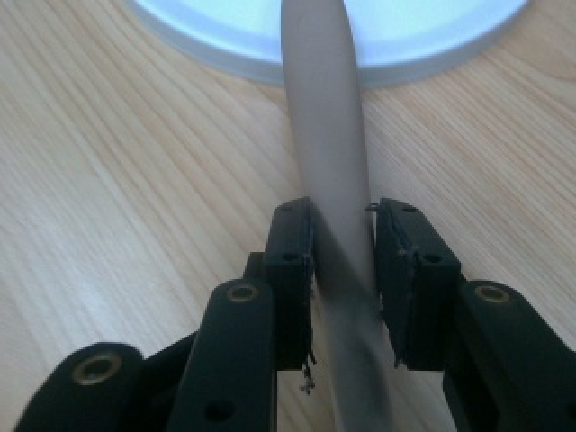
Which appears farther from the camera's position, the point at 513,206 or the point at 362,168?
the point at 513,206

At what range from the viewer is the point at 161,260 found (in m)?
0.129

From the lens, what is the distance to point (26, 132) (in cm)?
14.5

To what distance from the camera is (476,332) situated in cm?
6.0

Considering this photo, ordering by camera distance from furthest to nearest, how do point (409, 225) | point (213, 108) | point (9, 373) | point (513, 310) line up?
point (213, 108) > point (9, 373) > point (409, 225) > point (513, 310)

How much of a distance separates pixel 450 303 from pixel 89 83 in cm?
14.9

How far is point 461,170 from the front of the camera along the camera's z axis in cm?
13.8

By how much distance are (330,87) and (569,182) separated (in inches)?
3.92

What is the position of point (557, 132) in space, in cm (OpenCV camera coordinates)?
(10.2, -3.2, 14.3)

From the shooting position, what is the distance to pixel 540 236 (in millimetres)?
130

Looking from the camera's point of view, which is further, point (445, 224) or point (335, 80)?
point (445, 224)

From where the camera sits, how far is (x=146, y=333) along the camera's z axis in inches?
4.76

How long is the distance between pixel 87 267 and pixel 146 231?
2.1cm

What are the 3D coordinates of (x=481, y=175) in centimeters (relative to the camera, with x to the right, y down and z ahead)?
(7.0, -1.5, 13.8)

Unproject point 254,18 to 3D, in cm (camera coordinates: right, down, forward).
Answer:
(-1.3, -7.7, 15.2)

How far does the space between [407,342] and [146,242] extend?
3.53 inches

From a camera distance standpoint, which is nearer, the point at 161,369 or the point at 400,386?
the point at 161,369

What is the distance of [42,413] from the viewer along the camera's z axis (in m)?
0.051

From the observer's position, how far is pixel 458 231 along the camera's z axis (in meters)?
0.131

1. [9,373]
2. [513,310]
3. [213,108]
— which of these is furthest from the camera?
[213,108]

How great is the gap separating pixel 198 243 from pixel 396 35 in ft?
0.348

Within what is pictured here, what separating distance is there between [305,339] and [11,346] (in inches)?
3.82

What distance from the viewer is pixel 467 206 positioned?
0.134 metres
